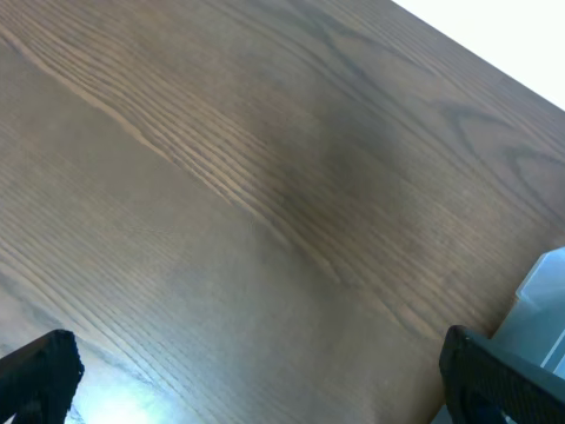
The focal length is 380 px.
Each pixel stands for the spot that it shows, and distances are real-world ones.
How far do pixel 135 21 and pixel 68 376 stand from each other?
0.461 metres

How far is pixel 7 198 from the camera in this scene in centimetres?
36.4

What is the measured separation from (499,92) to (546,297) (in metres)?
0.255

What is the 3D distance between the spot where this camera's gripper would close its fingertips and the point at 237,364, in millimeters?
292

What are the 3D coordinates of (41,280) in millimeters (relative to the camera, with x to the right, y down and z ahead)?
(-233, 67, 350)

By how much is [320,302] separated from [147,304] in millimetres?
172

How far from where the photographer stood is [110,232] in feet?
1.224

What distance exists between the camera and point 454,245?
1.426ft

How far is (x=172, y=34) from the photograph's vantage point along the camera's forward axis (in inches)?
17.58

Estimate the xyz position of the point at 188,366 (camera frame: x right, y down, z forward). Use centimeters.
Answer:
(-8.8, 14.6, 35.4)

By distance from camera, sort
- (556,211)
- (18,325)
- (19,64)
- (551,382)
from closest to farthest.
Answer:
(551,382) → (18,325) → (19,64) → (556,211)

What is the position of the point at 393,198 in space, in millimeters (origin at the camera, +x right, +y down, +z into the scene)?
(123, -15, 437)

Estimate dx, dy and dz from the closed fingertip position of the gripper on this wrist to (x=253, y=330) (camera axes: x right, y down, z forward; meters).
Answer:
(-0.020, 0.082, 0.278)

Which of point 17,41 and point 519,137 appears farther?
point 519,137

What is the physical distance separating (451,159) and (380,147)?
86 mm

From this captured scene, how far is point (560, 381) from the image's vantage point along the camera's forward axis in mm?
70

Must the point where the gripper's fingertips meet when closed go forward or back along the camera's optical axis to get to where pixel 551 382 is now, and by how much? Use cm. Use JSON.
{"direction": "back", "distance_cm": 2.5}

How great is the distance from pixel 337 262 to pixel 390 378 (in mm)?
124

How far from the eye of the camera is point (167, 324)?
1.182ft

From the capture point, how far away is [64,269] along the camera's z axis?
356 millimetres

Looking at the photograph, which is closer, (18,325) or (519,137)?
(18,325)

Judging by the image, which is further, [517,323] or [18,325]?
[517,323]

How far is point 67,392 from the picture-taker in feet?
0.287

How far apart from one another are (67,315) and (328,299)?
256 mm

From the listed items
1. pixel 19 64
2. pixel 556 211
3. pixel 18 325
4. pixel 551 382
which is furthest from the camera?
pixel 556 211

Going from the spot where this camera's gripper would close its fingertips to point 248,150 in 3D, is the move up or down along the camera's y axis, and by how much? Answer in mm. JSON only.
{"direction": "up", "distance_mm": 102}

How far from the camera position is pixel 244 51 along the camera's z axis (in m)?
0.456
